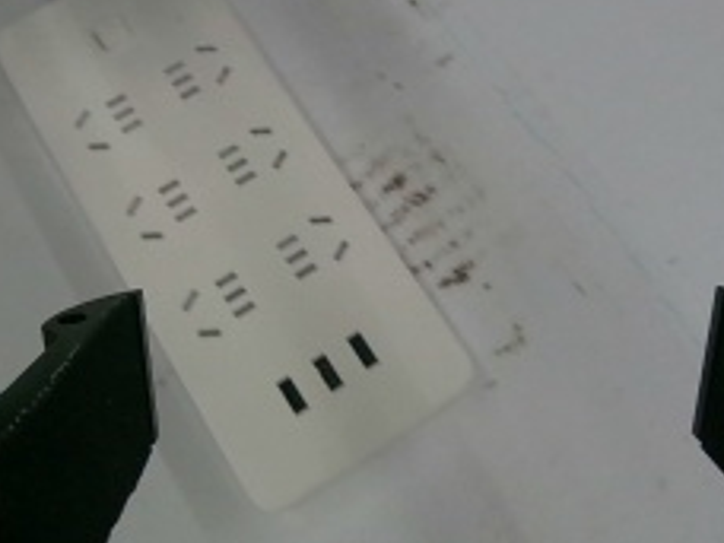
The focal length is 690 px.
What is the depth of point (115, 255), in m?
0.25
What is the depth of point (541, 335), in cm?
26.1
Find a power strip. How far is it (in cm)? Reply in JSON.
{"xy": [227, 223], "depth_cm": 24.7}
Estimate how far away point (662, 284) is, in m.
0.26
